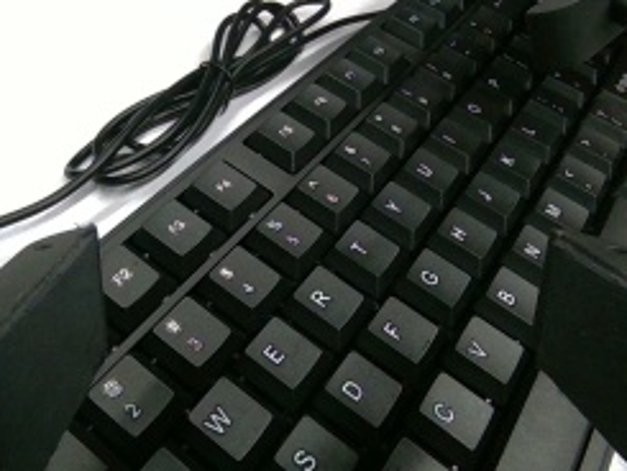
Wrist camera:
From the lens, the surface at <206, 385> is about 122 mm away.
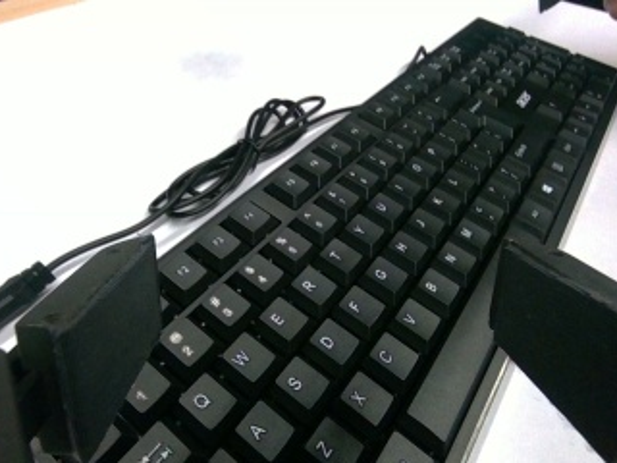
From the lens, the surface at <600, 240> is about 227 mm away.
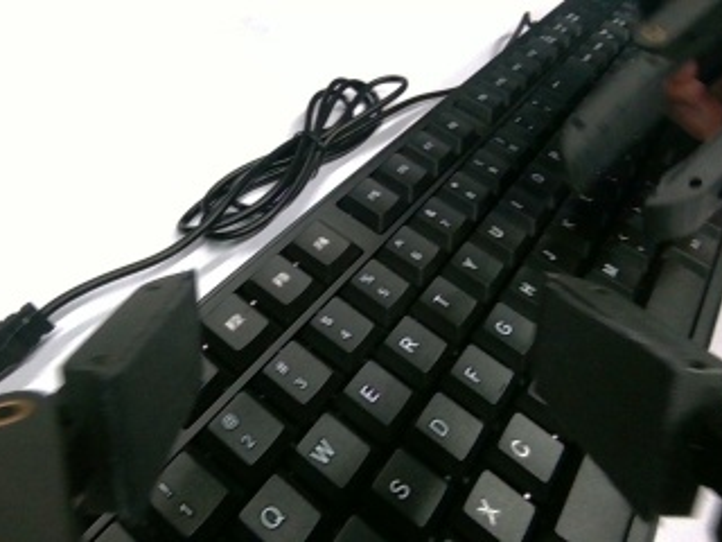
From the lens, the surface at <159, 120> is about 207 mm away.
